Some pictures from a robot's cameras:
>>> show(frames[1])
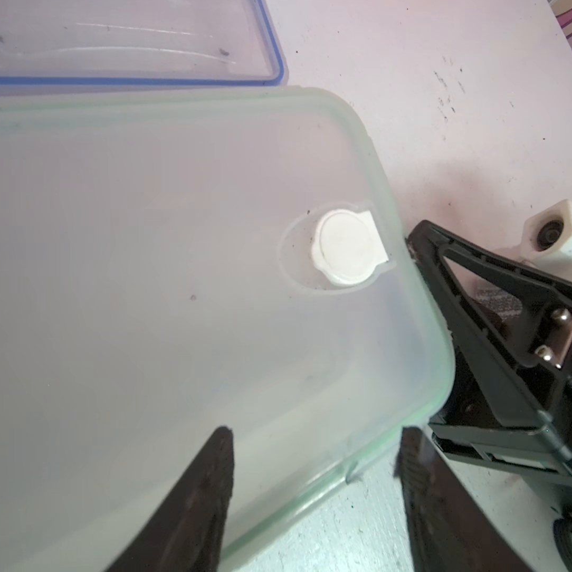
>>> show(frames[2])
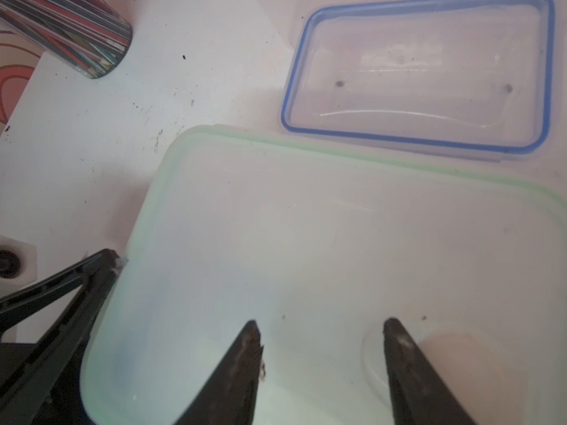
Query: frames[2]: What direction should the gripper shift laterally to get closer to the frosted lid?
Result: right
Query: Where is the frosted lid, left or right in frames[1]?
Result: left
